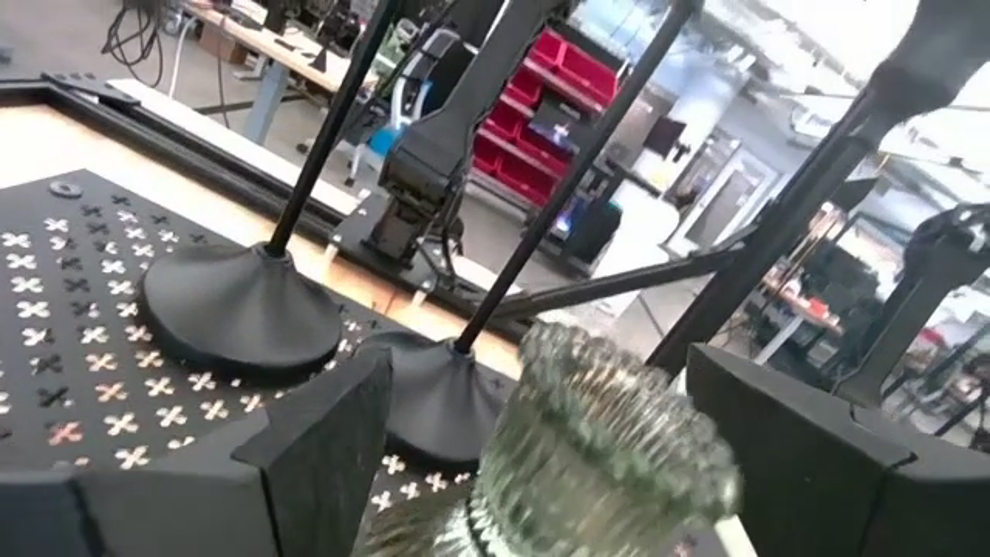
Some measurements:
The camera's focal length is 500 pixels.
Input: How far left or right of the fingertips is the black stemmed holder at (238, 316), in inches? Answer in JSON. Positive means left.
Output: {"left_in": 3.8}
